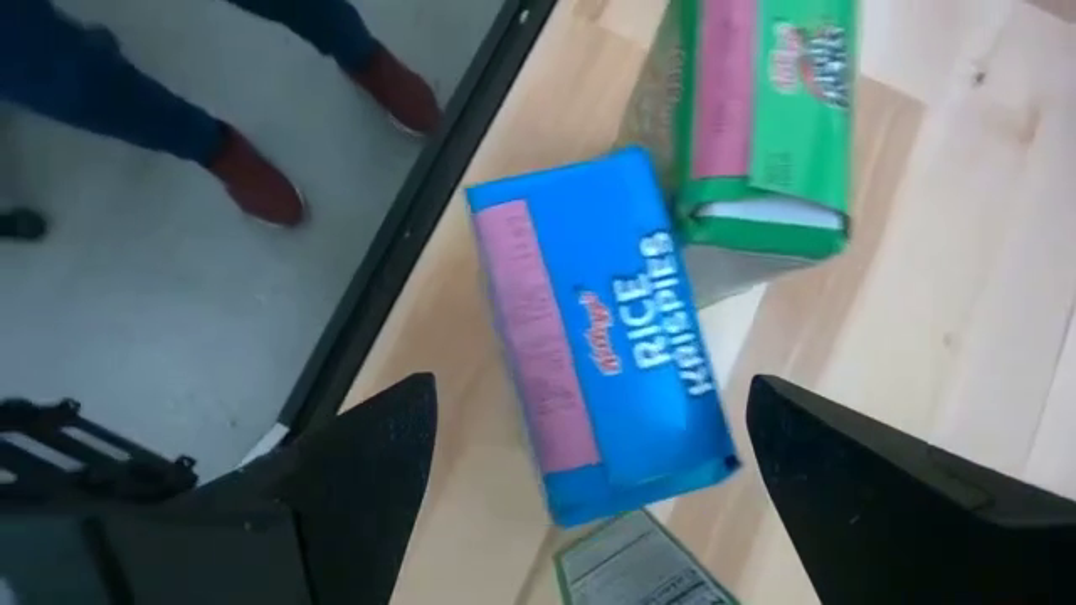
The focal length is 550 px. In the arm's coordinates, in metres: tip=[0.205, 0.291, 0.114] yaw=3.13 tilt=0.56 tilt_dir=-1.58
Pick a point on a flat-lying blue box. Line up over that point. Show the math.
Flat-lying blue box: pixel (606, 336)
Where the gripper would land: (595, 396)
Gap right in the image ≈ 0.003 m
Gap up in the image ≈ 0.012 m
Image right, in the arm's axes = (cos(yaw), sin(yaw)) = (cos(3.13), sin(3.13)) = (-1.000, 0.012)
Image up, in the arm's axes = (-sin(yaw), cos(yaw)) = (-0.012, -1.000)
Move = gap right × image right + gap up × image up = 0.003 × (-1.000, 0.012) + 0.012 × (-0.012, -1.000) = (-0.003, -0.012) m
Target = tip + move = (0.205, 0.291) + (-0.003, -0.012) = (0.202, 0.279) m
Length of the move = √((-0.003)² + (-0.012)²) = 0.012 m
Already lined up (within 0.02 m)? 0.012 < 0.02, so yes
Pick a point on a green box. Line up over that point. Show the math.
Green box: pixel (765, 120)
Where the gripper would land: (595, 396)
Gap right in the image ≈ 0.036 m
Gap up in the image ≈ 0.056 m
Image right, in the arm's axes = (cos(yaw), sin(yaw)) = (cos(3.13), sin(3.13)) = (-1.000, 0.012)
Image up, in the arm's axes = (-sin(yaw), cos(yaw)) = (-0.012, -1.000)
Move = gap right × image right + gap up × image up = 0.036 × (-1.000, 0.012) + 0.056 × (-0.012, -1.000) = (-0.037, -0.056) m
Target = tip + move = (0.205, 0.291) + (-0.037, -0.056) = (0.168, 0.235) m
Length of the move = √((-0.037)² + (-0.056)²) = 0.067 m
Already lined up (within 0.02 m)? 0.067 ≥ 0.02, so no
